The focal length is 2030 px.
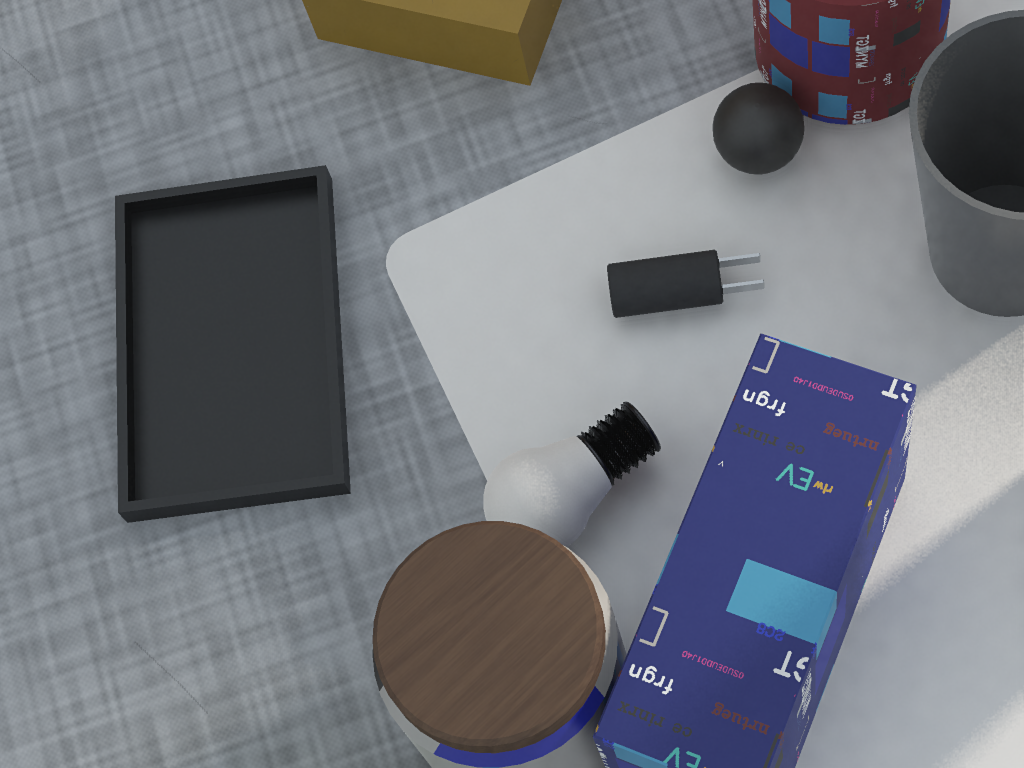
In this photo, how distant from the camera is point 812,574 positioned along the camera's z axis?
0.720 metres

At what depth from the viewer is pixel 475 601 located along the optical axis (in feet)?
2.366

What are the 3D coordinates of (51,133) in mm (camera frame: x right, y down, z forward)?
(-217, -118, 957)

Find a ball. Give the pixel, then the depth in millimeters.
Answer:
[758,128], 865 millimeters

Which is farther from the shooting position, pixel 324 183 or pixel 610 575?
pixel 324 183

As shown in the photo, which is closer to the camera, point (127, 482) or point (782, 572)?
point (782, 572)

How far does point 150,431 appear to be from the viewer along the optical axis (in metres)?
0.886

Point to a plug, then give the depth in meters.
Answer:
(673, 282), 0.860 meters

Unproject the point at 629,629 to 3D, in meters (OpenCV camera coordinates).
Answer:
(0.048, 0.100, 0.826)

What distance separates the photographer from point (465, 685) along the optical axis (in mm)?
710

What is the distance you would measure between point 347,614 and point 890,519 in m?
0.227

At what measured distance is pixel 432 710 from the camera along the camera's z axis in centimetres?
70.8

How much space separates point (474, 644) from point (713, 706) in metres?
0.086

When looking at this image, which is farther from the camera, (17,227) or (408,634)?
(17,227)

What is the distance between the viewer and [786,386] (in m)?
0.749

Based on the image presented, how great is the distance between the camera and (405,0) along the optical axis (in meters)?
0.907

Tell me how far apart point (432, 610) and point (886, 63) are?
312 mm

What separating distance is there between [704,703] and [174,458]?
28.6 cm

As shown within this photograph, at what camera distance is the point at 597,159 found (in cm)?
91.2
